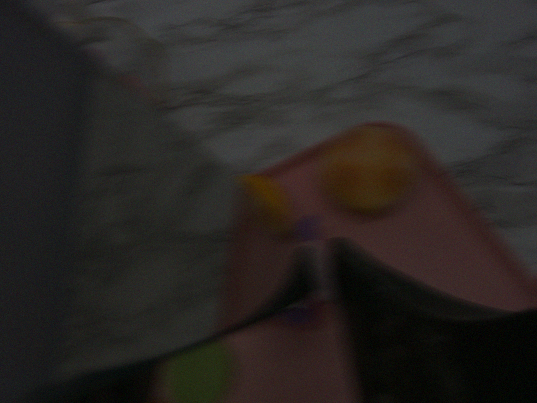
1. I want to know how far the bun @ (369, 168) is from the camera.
22.1 cm
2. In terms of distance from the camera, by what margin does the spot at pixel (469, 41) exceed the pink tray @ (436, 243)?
7.3 cm
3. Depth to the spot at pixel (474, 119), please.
26.7 cm
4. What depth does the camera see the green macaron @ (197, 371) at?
21.4 cm
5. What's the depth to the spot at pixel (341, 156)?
23.0 cm
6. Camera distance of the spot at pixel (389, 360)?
7.5 cm
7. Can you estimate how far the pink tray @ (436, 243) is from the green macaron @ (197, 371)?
18.4 cm
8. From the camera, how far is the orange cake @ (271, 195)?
23.5 cm
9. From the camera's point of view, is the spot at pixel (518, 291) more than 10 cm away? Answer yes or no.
yes
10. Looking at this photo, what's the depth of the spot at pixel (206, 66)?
34.2 cm
